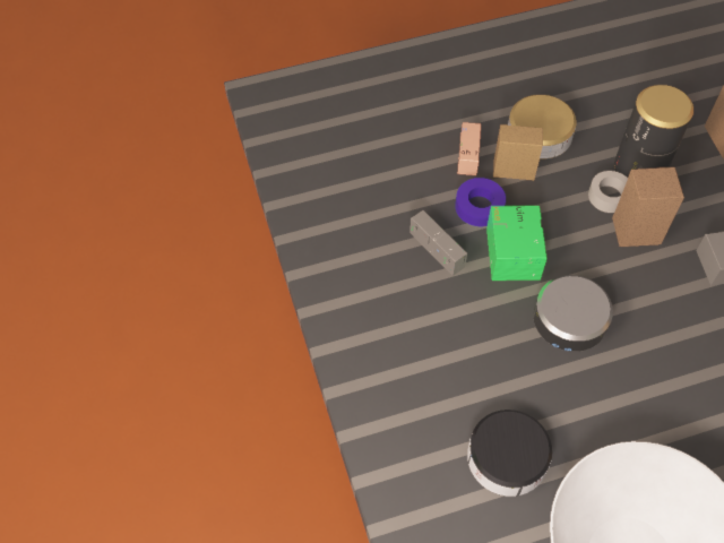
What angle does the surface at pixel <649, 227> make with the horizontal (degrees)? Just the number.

90

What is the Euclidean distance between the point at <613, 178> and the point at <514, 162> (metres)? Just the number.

0.127

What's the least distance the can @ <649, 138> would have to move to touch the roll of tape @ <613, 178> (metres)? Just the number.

0.005

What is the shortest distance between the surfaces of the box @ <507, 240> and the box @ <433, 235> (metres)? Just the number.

0.031

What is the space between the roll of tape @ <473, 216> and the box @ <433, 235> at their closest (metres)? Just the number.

0.044

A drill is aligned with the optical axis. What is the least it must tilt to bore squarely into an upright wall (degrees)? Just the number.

58

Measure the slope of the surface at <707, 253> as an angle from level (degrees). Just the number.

89

